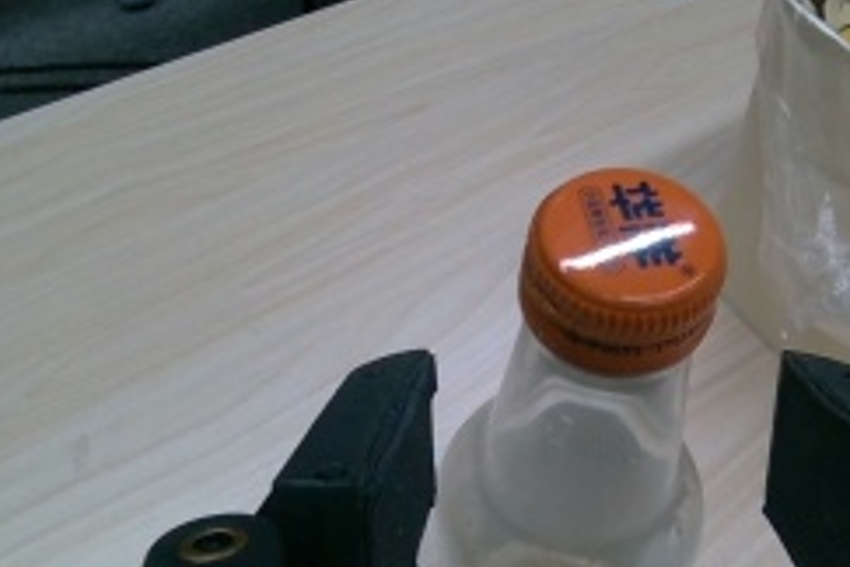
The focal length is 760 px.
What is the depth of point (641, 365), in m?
0.104
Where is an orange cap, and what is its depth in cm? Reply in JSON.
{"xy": [627, 253], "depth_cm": 9.8}
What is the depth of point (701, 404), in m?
0.334
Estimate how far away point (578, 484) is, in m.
0.135
